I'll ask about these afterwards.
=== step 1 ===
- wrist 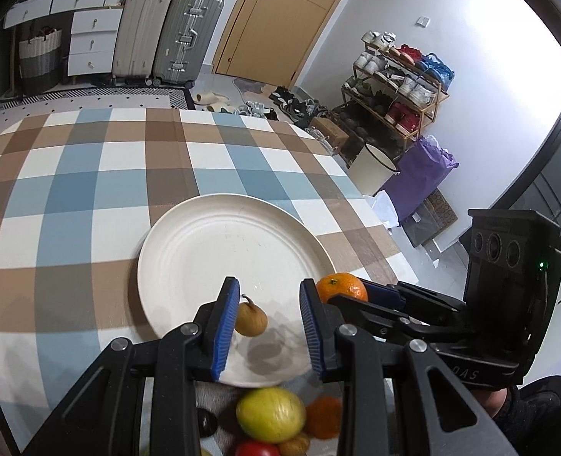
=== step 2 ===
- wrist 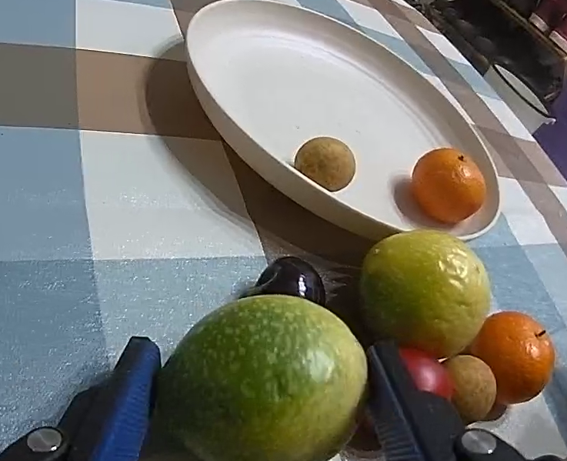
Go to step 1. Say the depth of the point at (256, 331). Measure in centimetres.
17.1

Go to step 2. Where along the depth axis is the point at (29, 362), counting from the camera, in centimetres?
11.6

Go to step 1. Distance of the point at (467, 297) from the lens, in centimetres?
15.5

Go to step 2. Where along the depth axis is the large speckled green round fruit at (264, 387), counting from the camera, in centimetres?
9.8

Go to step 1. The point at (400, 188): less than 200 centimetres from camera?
yes

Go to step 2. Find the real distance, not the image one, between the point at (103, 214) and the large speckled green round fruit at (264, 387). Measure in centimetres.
9.5

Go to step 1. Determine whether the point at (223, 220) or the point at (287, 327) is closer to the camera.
point at (287, 327)

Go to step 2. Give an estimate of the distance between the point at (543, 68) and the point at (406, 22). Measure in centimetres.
127.4

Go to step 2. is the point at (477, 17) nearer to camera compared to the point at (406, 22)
no

